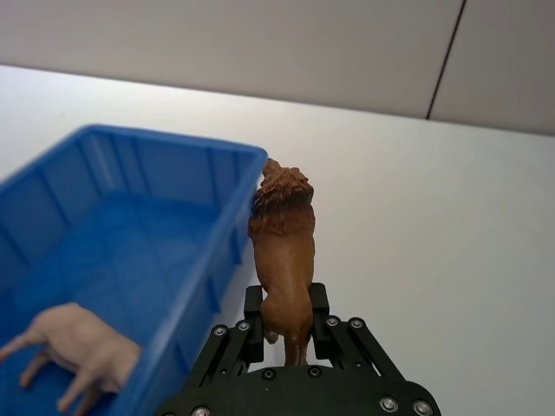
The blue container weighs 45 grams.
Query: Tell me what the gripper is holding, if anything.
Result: The gripper is holding a brown toy lion.
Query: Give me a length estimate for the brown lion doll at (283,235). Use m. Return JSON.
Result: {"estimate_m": 0.080}
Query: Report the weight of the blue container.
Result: The blue container weighs 45 grams.
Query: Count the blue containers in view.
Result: One blue container
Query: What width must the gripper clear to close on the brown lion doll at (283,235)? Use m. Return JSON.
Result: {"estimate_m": 0.028}
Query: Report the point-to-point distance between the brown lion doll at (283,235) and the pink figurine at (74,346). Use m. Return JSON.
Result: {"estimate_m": 0.135}
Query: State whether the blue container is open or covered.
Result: The blue container is open at the top.
